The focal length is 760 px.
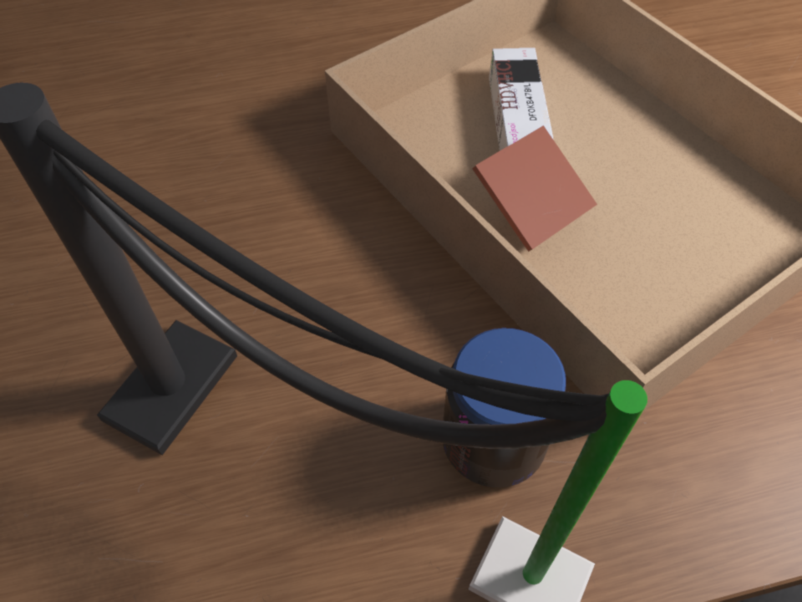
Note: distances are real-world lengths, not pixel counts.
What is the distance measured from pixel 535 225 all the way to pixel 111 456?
0.38 meters

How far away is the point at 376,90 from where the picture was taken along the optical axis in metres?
0.75

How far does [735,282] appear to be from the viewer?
2.149 feet

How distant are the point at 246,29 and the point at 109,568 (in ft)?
1.93

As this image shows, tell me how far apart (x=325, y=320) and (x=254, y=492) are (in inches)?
9.56

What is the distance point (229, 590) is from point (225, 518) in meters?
0.05

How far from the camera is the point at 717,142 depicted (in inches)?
29.43

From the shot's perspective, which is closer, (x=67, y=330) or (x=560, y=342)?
(x=560, y=342)

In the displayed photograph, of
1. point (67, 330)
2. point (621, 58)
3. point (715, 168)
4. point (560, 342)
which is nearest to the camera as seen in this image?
point (560, 342)

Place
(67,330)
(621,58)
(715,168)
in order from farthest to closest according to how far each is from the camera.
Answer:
(621,58), (715,168), (67,330)

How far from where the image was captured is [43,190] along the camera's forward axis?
0.39 meters

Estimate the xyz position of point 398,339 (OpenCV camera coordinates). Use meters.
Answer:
(-0.002, 0.031, 0.628)

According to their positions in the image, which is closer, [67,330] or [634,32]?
[67,330]

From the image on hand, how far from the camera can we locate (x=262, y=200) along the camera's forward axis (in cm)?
71.3

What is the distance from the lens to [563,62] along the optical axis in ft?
2.67

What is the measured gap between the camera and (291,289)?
367 millimetres

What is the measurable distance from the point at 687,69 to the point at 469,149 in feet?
0.73

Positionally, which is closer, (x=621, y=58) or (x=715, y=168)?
(x=715, y=168)

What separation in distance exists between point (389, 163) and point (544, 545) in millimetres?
372

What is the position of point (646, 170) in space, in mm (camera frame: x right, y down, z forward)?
(234, -125, 728)

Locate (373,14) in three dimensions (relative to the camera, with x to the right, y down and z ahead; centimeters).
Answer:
(-3.2, -32.5, 86.6)

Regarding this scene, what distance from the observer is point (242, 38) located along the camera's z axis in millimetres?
843

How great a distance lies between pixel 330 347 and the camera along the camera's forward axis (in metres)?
0.62
